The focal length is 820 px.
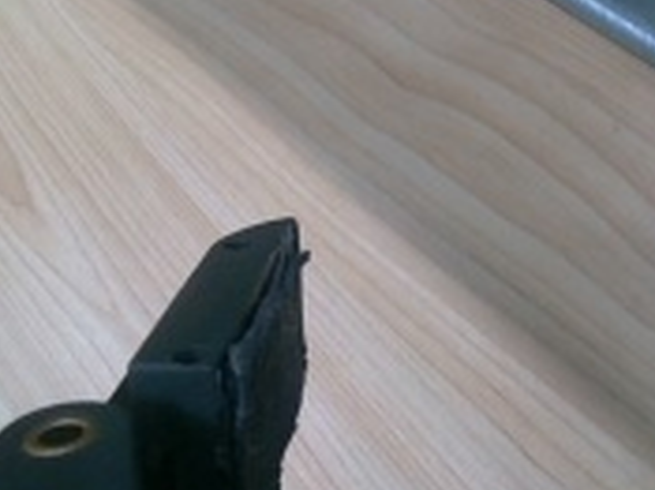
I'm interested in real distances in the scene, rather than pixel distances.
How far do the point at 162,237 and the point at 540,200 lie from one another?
0.111 metres

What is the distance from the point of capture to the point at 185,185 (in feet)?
0.828

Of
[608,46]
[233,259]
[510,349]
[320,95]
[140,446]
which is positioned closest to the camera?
[140,446]

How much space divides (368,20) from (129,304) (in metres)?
0.113

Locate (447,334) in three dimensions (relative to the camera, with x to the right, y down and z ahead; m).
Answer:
(0.032, 0.023, 0.212)

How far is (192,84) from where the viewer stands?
0.266 metres

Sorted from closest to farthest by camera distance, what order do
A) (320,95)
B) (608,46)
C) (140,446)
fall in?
(140,446)
(608,46)
(320,95)

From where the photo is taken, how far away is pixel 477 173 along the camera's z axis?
22.7 centimetres

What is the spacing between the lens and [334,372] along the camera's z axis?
0.713 feet

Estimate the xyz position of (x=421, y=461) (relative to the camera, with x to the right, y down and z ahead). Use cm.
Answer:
(2.4, 5.4, 20.3)

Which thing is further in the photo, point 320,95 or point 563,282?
point 320,95

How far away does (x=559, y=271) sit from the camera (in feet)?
0.688

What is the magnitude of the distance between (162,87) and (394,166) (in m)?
0.084

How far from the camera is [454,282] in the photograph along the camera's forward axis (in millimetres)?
217

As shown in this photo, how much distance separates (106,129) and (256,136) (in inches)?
2.03

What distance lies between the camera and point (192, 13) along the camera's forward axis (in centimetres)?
27.7

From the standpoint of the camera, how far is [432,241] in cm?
22.3

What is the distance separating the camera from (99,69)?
0.917 ft

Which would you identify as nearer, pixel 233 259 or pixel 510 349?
pixel 233 259

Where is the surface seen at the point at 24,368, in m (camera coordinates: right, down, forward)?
(-0.085, 0.035, 0.244)

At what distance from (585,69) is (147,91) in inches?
5.45

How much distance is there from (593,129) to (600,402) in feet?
0.251

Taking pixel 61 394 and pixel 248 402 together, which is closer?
pixel 248 402
